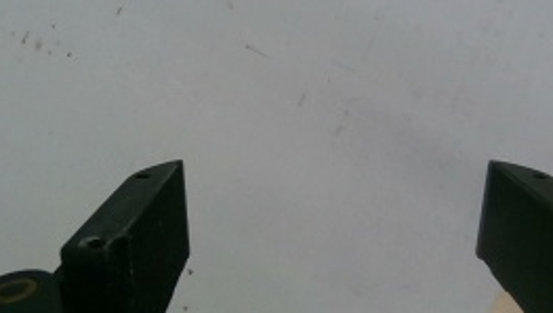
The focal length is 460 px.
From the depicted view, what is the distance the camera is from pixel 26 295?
68 mm

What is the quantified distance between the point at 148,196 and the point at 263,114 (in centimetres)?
18.2

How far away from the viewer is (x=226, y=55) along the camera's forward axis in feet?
0.884

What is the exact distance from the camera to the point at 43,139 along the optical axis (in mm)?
288

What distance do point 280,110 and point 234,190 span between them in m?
0.053

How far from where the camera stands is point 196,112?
27.1cm

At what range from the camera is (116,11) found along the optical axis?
0.929 ft

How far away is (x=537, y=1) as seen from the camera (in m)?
0.240

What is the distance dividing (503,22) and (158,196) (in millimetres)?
227

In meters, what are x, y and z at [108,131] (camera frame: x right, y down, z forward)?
(-0.102, -0.015, 0.281)

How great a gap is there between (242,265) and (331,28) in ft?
0.474

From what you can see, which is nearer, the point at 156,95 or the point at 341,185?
the point at 341,185

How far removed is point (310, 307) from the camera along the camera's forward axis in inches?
10.02

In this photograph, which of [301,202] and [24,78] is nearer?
[301,202]

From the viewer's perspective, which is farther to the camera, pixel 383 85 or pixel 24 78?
pixel 24 78

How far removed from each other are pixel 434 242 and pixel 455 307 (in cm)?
3.7

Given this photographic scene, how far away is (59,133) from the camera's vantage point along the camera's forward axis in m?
0.286

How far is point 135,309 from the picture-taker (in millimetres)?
75

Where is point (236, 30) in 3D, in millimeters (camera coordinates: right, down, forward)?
(-23, -74, 269)

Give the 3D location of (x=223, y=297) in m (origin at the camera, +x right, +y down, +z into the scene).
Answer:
(-0.030, 0.081, 0.264)

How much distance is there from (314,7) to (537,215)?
0.675ft
